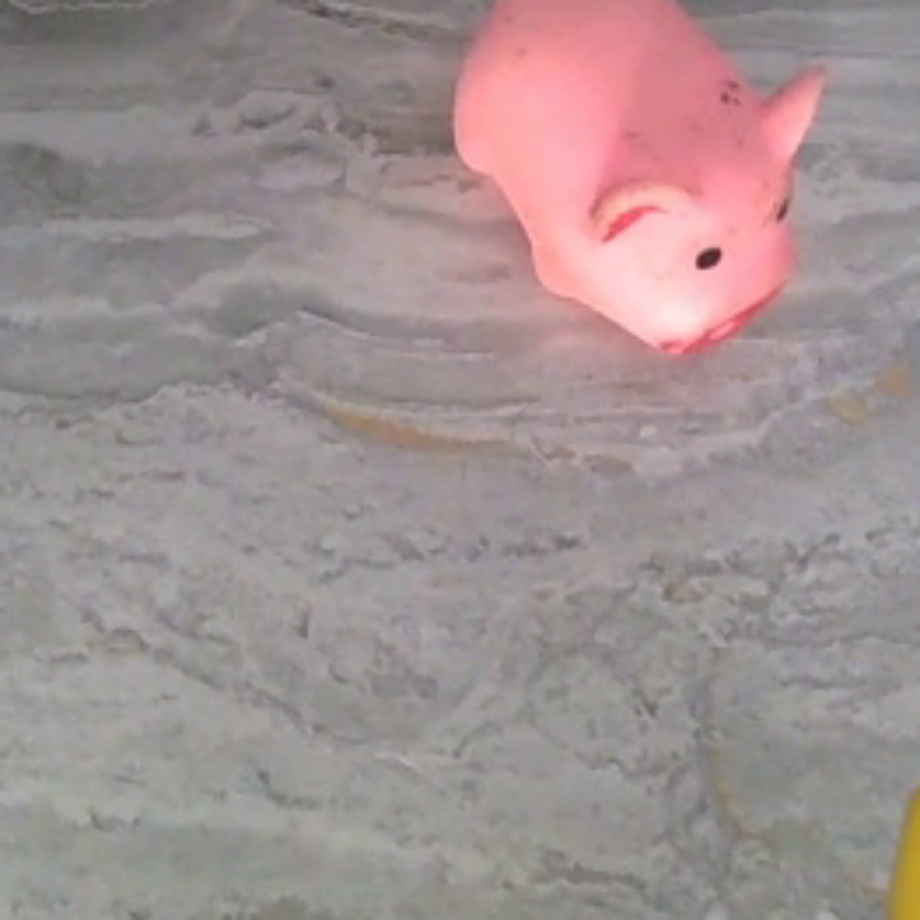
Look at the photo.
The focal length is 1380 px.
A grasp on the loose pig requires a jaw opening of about 4.2 cm.
